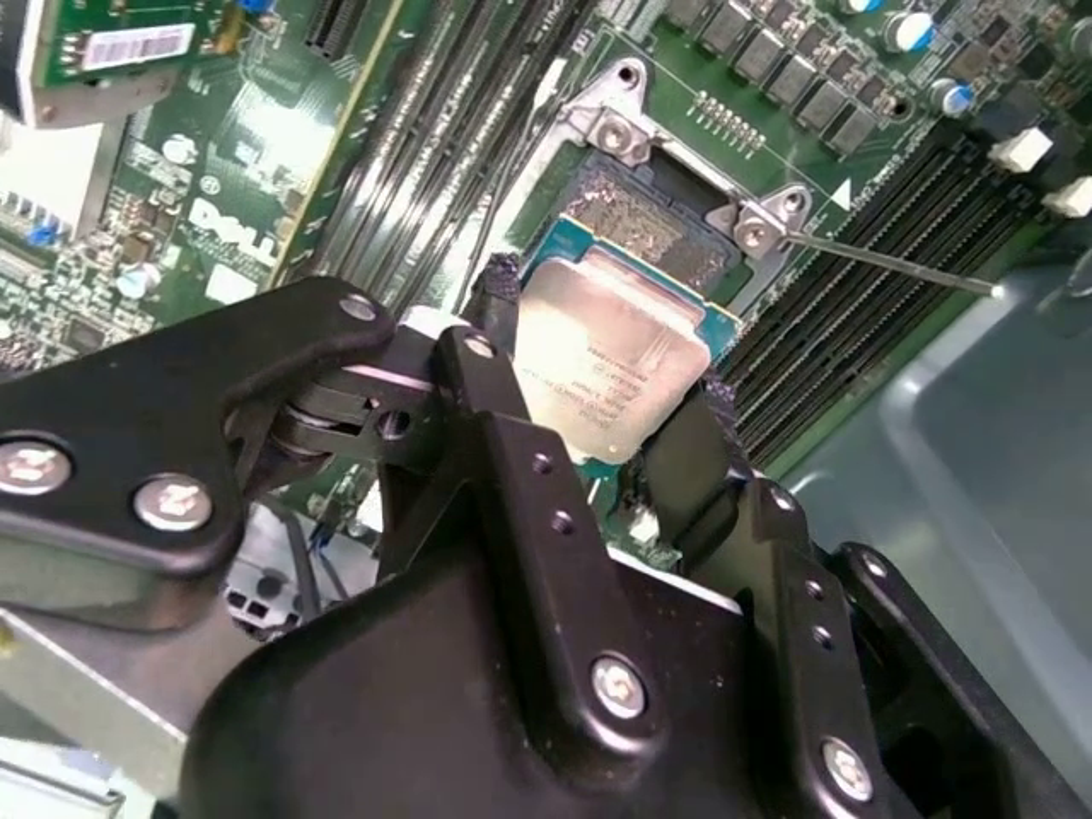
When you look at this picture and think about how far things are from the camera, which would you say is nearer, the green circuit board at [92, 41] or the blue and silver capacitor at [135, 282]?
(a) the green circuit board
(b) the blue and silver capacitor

a

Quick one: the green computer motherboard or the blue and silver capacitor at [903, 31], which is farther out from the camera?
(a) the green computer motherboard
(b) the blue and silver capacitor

a

